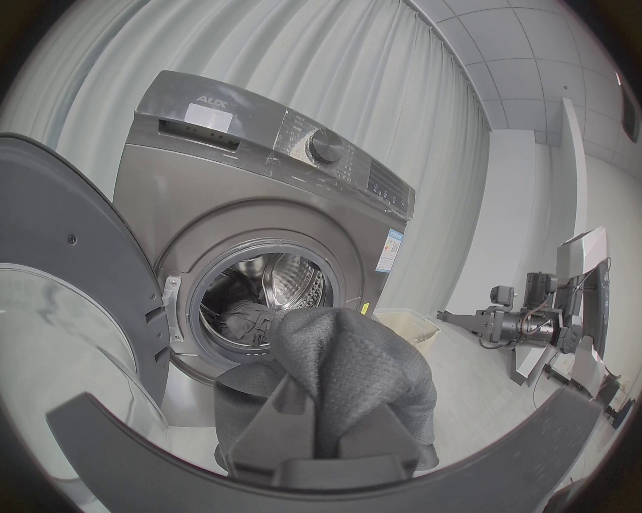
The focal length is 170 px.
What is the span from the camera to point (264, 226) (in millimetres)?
268

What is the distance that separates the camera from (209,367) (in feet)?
0.95

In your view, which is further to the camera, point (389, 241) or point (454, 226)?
point (454, 226)

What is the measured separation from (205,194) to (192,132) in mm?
89

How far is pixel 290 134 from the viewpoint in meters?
0.23

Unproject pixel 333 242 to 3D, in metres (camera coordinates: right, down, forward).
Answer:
(0.026, -0.027, 0.341)

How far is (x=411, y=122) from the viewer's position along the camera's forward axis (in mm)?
832

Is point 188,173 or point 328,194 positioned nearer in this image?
point 188,173

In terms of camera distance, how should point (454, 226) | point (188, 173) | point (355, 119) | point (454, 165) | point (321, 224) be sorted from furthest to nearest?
point (454, 226) → point (454, 165) → point (355, 119) → point (321, 224) → point (188, 173)

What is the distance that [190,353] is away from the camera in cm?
26.5

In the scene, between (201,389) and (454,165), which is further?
(454,165)

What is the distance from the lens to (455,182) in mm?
1258

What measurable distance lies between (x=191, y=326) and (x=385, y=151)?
1.05m

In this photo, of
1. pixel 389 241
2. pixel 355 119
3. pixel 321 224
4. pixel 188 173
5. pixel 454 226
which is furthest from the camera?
pixel 454 226

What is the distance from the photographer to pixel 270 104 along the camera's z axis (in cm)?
20.2

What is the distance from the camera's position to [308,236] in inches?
12.33

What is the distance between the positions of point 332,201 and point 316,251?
96mm

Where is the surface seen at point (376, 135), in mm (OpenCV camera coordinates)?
(301, -647, 792)

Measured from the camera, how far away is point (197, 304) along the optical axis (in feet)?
0.81

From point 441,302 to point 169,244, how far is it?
2551 mm

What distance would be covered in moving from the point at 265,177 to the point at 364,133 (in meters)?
0.78

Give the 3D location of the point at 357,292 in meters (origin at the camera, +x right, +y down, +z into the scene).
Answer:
(0.094, 0.090, 0.422)

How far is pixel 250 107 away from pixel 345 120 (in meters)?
0.72
